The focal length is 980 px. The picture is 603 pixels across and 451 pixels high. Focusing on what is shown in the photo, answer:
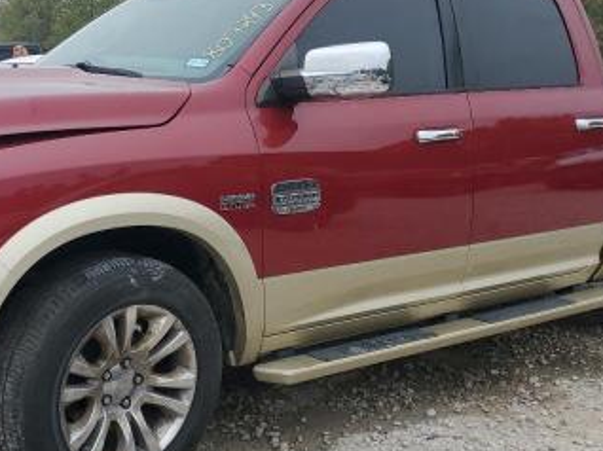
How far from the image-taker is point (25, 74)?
3.64 m

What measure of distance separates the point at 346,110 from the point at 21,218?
1.40m

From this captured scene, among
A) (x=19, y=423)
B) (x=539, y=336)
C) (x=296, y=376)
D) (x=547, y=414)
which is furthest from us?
(x=539, y=336)

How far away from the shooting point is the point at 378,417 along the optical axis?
14.3ft

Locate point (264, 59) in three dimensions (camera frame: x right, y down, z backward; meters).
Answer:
(-0.14, -0.62, -3.67)

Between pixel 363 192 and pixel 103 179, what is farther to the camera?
pixel 363 192

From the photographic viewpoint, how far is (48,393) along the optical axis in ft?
10.2

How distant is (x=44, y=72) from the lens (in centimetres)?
380

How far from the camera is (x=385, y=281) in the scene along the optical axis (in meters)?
4.05

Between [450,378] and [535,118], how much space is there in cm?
133

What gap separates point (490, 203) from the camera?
4357 mm

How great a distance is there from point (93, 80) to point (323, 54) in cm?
87

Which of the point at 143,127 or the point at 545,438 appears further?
the point at 545,438

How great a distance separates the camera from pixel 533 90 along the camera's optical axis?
15.3ft

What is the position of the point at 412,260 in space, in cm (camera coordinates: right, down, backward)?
(46, 15, -411)

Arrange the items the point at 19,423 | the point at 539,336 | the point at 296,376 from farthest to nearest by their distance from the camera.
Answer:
1. the point at 539,336
2. the point at 296,376
3. the point at 19,423

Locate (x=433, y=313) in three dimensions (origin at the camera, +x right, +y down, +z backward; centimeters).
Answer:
(57, 38, -430)

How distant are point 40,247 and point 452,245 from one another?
6.29 feet

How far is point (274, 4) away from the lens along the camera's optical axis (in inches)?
153

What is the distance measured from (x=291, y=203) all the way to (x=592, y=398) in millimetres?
1978

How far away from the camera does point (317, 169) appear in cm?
371

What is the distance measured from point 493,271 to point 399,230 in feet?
2.38

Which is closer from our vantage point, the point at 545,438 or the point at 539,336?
the point at 545,438
